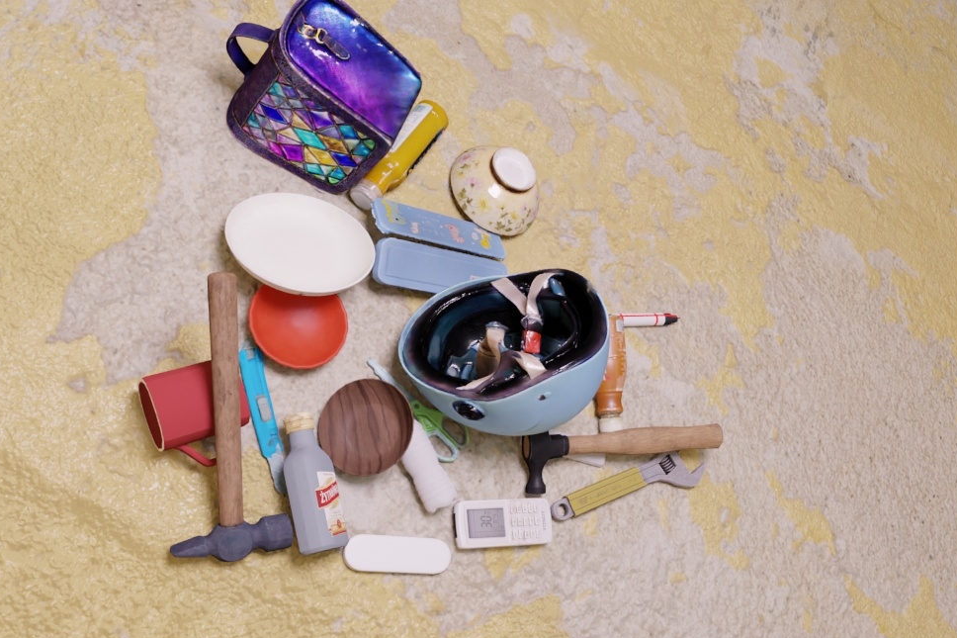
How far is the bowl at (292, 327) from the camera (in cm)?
111.8
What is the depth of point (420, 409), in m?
1.157
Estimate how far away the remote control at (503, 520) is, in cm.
117.5
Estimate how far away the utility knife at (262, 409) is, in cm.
108.1
